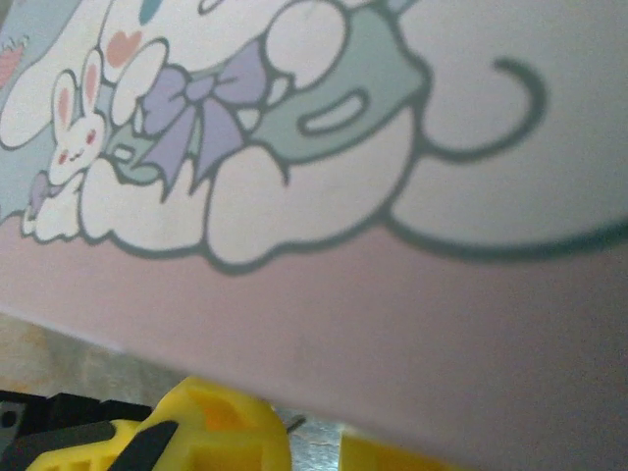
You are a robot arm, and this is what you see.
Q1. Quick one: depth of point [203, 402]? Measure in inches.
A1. ~3 in

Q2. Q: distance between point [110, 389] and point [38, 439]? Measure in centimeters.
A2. ~30 cm

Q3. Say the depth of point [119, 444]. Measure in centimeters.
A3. ~12 cm

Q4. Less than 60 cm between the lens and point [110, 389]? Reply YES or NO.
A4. YES

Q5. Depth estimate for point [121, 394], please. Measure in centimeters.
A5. ~38 cm

